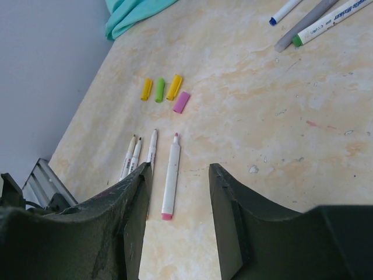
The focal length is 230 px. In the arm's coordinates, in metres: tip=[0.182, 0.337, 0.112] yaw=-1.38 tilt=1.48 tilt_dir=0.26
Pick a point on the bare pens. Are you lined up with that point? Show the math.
Bare pens: at (170, 180)
Going straight down, the gripper lands at: (246, 209)
Error right in the picture: about -0.086 m
Error up in the picture: about 0.048 m
Picture right, in the arm's axes = (cos(yaw), sin(yaw)) = (cos(-1.38), sin(-1.38)) = (0.190, -0.982)
Picture up, in the arm's axes = (-sin(yaw), cos(yaw)) = (0.982, 0.190)
Move = error right * picture right + error up * picture up = -0.086 * (0.190, -0.982) + 0.048 * (0.982, 0.190) = (0.031, 0.094) m
New position = tip + move = (0.182, 0.337) + (0.031, 0.094) = (0.213, 0.431) m
Distance to move = sqrt(0.031^2 + 0.094^2) = 0.099 m
Lined up (within 0.02 m)? 0.099 >= 0.02, so no
